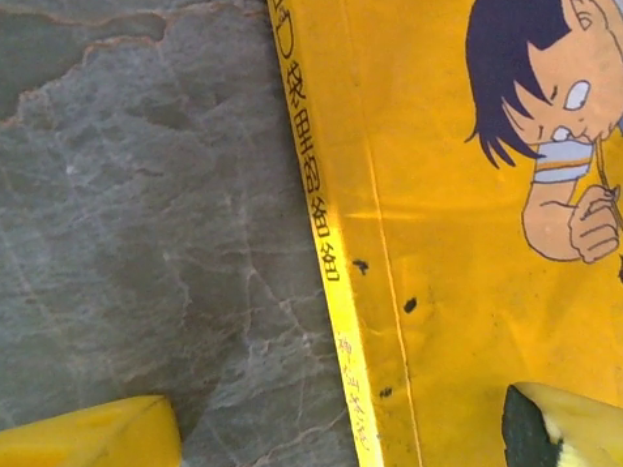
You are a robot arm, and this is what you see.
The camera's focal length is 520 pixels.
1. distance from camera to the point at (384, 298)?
0.084m
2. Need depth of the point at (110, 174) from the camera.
0.084m
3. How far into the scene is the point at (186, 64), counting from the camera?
0.084m
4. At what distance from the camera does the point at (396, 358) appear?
0.087m
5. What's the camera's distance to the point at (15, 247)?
0.082m
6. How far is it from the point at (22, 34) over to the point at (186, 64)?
0.024m
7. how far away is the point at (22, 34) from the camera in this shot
0.077m
